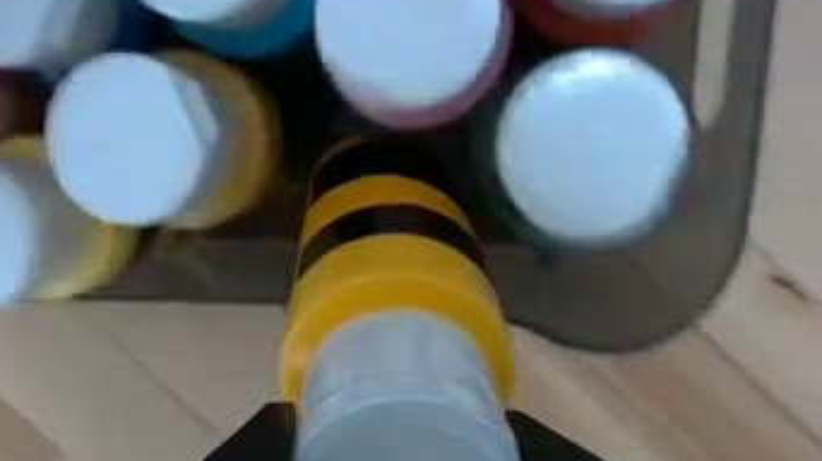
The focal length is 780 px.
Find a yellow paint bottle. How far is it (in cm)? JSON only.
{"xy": [395, 358], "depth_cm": 9.0}
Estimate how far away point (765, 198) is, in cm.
20.5
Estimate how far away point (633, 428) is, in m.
0.224
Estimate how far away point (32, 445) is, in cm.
25.9
